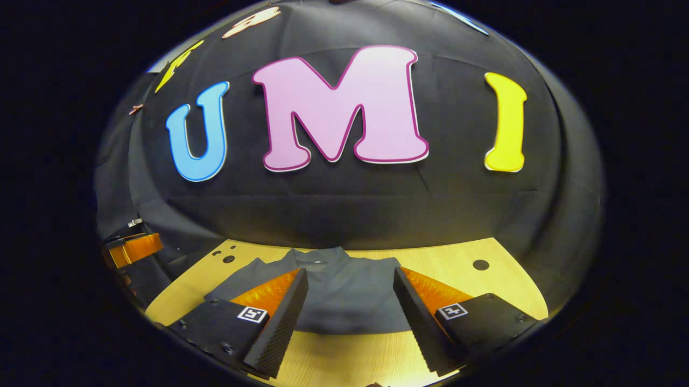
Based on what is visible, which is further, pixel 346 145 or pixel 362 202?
pixel 362 202

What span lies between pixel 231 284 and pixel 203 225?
360 mm

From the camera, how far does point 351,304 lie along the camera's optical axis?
1.012 ft

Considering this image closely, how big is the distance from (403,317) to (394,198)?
0.30 meters

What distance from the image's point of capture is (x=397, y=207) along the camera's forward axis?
1.316ft

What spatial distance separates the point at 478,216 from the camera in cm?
40.7

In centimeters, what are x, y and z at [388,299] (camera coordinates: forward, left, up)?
(30.1, -9.1, -24.3)

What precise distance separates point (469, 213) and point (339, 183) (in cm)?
37.9

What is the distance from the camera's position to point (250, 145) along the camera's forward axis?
1.069 feet

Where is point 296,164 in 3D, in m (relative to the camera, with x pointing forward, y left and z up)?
(0.340, 0.102, 0.079)

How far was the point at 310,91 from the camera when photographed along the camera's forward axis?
268 millimetres

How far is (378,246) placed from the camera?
1.671 ft

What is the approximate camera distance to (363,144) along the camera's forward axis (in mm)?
318

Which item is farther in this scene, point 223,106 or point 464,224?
point 464,224

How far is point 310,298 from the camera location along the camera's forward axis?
336mm

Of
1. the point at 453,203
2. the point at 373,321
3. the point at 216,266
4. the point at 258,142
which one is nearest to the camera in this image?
the point at 373,321

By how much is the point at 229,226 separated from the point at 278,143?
0.42m

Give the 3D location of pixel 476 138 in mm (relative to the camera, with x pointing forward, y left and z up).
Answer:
(300, -309, 159)

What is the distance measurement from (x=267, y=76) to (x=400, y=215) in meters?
0.48

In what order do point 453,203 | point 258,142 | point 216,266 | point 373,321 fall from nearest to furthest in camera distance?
point 373,321 → point 258,142 → point 453,203 → point 216,266

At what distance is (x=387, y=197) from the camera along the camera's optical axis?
385 mm

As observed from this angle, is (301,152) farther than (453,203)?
No

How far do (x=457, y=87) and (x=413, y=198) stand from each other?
325mm
